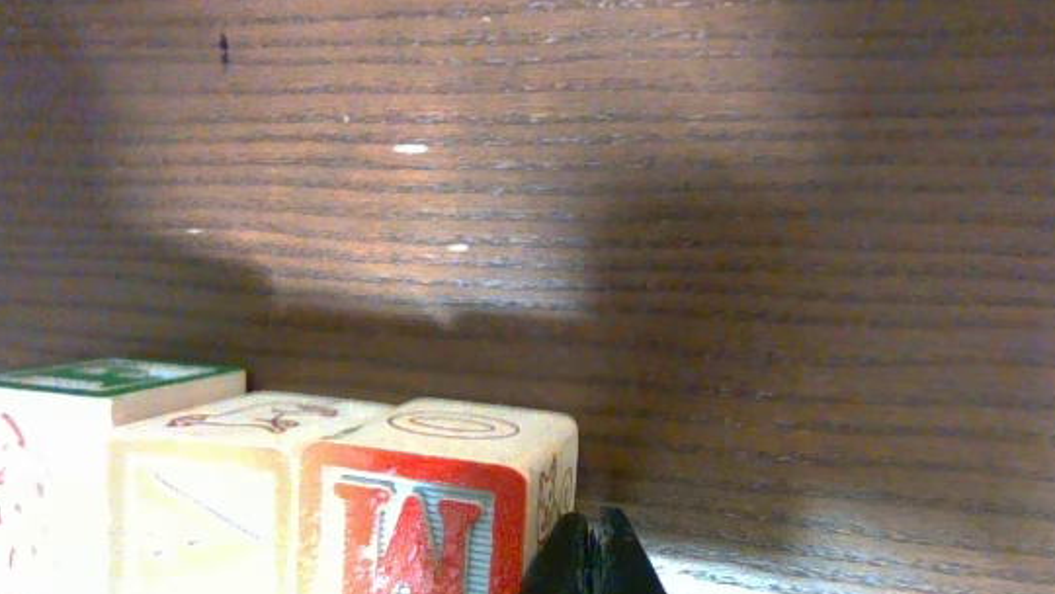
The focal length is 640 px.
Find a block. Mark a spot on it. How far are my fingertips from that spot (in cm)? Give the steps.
Where the fingertips would meet: at (577, 564), depth ≈ 9.5 cm
Block: at (438, 489), depth ≈ 7.6 cm
Forward = object depth - fingertip depth = 7.6 - 9.5 = -1.9 cm
Right of the fingertips ≈ -1.7 cm
Down from the fingertips ≈ -1.6 cm
Straight-line distance = sqrt(forward^2 + right^2 + down^2) = sqrt((-1.9)^2 + (-1.7)^2 + (-1.6)^2) = 3.0 cm
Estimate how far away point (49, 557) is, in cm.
8.9
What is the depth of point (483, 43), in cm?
9.8
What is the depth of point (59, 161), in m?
0.12
